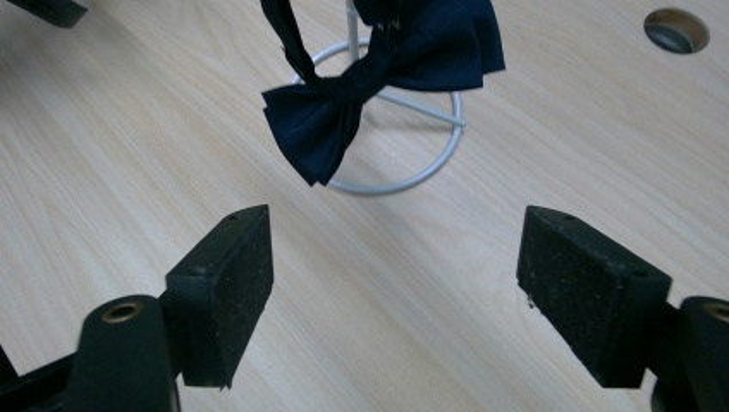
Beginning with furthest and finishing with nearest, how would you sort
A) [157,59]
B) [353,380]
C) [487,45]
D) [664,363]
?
[157,59] > [353,380] > [487,45] > [664,363]

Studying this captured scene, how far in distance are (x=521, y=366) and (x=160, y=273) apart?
9.17 inches

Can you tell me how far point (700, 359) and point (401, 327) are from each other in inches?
7.21

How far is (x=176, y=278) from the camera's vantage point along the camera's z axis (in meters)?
0.065

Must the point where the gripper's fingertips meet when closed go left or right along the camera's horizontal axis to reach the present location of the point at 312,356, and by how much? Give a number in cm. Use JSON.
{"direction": "left", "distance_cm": 4.0}

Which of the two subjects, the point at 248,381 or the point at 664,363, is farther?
the point at 248,381

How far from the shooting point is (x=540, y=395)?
0.214 metres

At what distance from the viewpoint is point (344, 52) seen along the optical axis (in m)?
0.308

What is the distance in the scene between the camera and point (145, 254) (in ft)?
0.816

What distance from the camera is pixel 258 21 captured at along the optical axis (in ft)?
1.057

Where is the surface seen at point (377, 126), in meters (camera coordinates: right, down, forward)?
(0.010, -0.060, 0.281)

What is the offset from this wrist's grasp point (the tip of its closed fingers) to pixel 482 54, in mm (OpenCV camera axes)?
(38, -67, 35)

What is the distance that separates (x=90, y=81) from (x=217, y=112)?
0.381 ft

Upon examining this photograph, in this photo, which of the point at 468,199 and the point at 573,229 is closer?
the point at 573,229

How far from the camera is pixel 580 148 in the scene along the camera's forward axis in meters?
0.270

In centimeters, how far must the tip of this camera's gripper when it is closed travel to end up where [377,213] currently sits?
14.3

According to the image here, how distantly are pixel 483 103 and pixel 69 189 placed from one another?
31.4cm

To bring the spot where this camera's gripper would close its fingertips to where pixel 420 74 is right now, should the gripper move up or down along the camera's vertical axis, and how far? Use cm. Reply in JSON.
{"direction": "up", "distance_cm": 5.9}

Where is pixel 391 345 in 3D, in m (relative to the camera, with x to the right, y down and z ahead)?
(0.016, 0.085, 0.225)

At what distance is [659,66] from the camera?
294mm

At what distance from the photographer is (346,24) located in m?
0.318

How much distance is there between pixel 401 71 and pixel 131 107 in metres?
0.246

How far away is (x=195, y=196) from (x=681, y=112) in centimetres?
36.4

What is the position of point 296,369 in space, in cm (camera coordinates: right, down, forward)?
(-4.0, 9.8, 22.1)

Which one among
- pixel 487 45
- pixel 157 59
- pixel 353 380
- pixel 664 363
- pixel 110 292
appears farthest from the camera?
pixel 157 59

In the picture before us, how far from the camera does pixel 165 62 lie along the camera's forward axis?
31.0cm
